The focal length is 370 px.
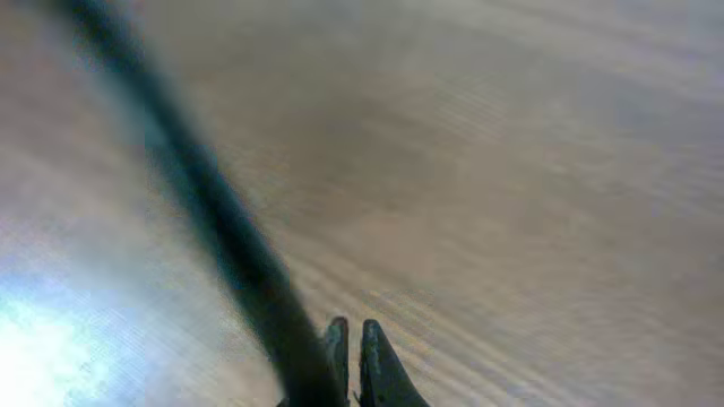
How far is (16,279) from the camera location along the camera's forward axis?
0.899 ft

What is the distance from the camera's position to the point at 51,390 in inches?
9.53

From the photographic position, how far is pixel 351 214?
267mm

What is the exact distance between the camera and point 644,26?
0.303 meters

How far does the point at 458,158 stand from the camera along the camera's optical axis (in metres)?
0.275

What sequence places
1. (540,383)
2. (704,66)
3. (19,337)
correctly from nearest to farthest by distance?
(540,383) < (19,337) < (704,66)

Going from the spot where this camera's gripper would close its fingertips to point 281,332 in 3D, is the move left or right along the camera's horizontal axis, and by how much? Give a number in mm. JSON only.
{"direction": "left", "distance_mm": 51}

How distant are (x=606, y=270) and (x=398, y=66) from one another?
0.717 feet

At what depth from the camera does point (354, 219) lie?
0.870 feet

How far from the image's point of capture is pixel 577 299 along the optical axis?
0.758 feet

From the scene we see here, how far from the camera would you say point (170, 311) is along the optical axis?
25.4 centimetres

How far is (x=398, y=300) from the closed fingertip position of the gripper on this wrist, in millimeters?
152

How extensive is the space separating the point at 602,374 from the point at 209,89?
1.175ft

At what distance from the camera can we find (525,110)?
285mm

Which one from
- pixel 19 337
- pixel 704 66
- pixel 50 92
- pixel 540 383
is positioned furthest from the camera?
pixel 50 92

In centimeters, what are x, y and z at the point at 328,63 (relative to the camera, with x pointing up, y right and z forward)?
(12.1, -2.6, 32.0)

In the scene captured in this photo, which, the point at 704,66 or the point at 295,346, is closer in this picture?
the point at 295,346

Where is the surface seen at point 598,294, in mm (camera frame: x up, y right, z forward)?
(-58, 152, 231)

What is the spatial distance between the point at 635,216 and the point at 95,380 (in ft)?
1.242

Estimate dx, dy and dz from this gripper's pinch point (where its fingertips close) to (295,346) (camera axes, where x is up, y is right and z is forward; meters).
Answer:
(-0.058, -0.040, 0.142)

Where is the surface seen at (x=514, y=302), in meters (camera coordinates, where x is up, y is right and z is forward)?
(-0.064, 0.100, 0.234)

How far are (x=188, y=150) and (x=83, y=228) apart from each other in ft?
0.327

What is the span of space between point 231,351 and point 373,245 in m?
0.117

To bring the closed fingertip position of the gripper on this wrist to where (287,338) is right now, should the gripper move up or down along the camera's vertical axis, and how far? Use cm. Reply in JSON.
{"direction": "down", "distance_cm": 5.4}

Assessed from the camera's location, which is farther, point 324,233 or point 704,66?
point 704,66

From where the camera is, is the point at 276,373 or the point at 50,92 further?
the point at 50,92

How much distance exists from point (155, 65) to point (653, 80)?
0.425 m
